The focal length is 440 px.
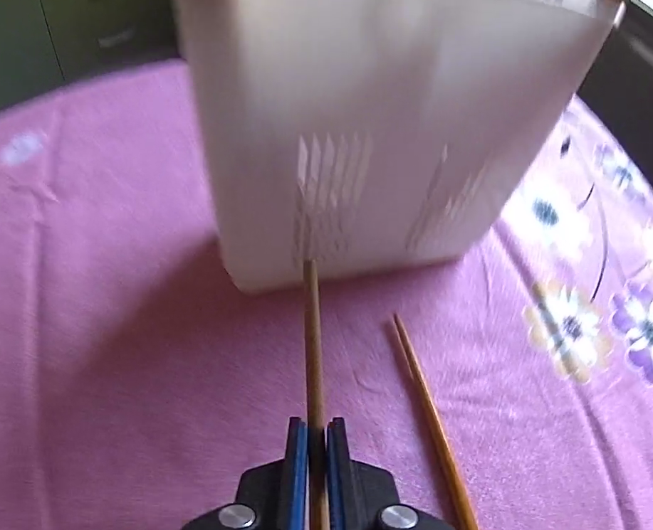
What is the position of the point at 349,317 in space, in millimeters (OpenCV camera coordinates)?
(11, 25, 211)

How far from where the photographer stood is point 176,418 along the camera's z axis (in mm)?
175

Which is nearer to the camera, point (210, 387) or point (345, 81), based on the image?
point (345, 81)

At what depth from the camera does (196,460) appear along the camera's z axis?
0.166 m

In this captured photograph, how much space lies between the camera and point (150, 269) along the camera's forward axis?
216 mm

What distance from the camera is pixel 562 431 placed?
0.188 metres

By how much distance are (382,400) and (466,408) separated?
42mm

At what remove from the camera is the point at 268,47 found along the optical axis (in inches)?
4.01

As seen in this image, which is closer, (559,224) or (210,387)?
(210,387)

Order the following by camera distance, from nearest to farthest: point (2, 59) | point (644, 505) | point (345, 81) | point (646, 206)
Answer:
point (345, 81) → point (644, 505) → point (646, 206) → point (2, 59)

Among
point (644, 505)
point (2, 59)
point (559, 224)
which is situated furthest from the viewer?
point (2, 59)

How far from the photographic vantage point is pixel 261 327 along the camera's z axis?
204 mm

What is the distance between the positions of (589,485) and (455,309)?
0.119 metres

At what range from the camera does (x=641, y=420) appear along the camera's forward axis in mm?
194

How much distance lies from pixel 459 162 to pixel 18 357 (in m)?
0.225

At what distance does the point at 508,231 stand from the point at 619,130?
0.675 meters

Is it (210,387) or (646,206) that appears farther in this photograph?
(646,206)

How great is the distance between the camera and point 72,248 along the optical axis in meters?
0.219

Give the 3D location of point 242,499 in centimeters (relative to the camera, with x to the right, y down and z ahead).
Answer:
(-1.9, 5.2, 8.7)

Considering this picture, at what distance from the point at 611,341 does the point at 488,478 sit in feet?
0.398

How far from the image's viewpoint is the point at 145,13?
1352 millimetres

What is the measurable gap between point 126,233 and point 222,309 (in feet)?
0.250

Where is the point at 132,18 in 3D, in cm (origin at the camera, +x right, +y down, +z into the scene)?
(-70.2, -95.1, 133.4)
